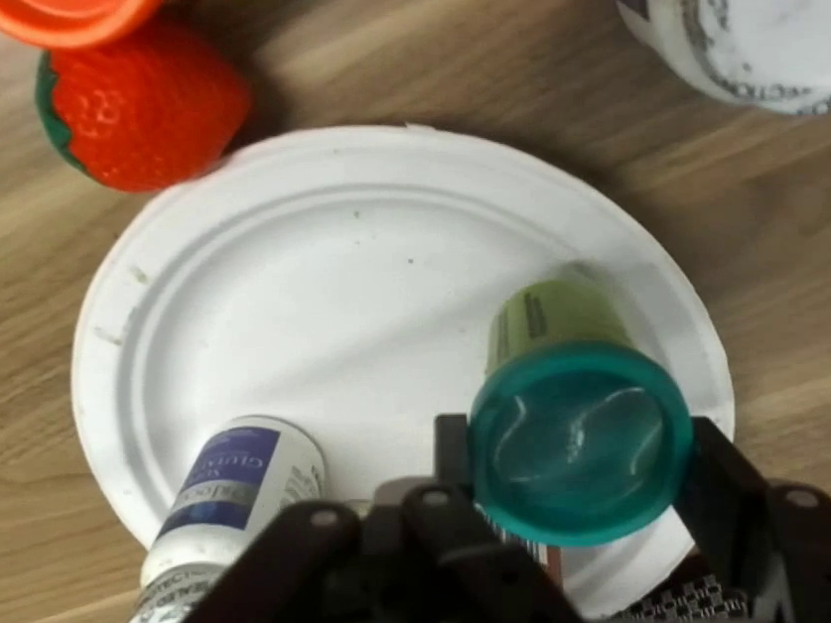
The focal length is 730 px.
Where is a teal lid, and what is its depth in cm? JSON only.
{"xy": [582, 436], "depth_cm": 16.4}
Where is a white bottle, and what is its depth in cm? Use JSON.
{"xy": [255, 473], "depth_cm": 23.5}
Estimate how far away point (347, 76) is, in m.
0.203
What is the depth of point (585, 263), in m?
0.211
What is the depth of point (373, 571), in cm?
11.5
